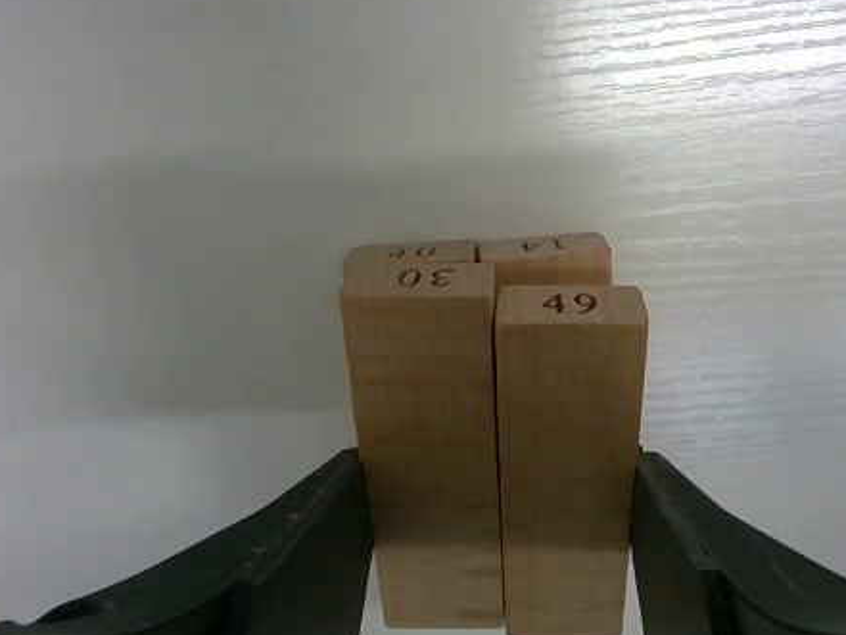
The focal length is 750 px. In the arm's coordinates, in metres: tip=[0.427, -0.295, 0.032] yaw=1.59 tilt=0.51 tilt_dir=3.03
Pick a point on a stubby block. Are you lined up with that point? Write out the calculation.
Stubby block: at (580, 256)
Spot straight below the gripper: (500, 464)
Error right in the picture ≈ 0.016 m
Error up in the picture ≈ 0.040 m
Picture right, in the arm's axes = (cos(yaw), sin(yaw)) = (cos(1.59), sin(1.59)) = (-0.019, 1.000)
Picture up, in the arm's axes = (-sin(yaw), cos(yaw)) = (-1.000, -0.019)
Move = error right × picture right + error up × picture up = 0.016 × (-0.019, 1.000) + 0.040 × (-1.000, -0.019) = (-0.040, 0.015) m
New position = tip + move = (0.427, -0.295) + (-0.040, 0.015) = (0.387, -0.280) m
Length of the move = √((-0.040)² + 0.015²) = 0.043 m
Lined up (within 0.02 m)? 0.043 ≥ 0.02, so no
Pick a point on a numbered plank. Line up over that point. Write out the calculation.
Numbered plank: at (572, 342)
Spot straight below the gripper: (500, 464)
Error right in the picture ≈ 0.012 m
Error up in the picture ≈ 0.031 m
Picture right, in the arm's axes = (cos(yaw), sin(yaw)) = (cos(1.59), sin(1.59)) = (-0.019, 1.000)
Picture up, in the arm's axes = (-sin(yaw), cos(yaw)) = (-1.000, -0.019)
Move = error right × picture right + error up × picture up = 0.012 × (-0.019, 1.000) + 0.031 × (-1.000, -0.019) = (-0.031, 0.011) m
New position = tip + move = (0.427, -0.295) + (-0.031, 0.011) = (0.396, -0.284) m
Length of the move = √((-0.031)² + 0.011²) = 0.033 m
Already lined up (within 0.02 m)? 0.033 ≥ 0.02, so no
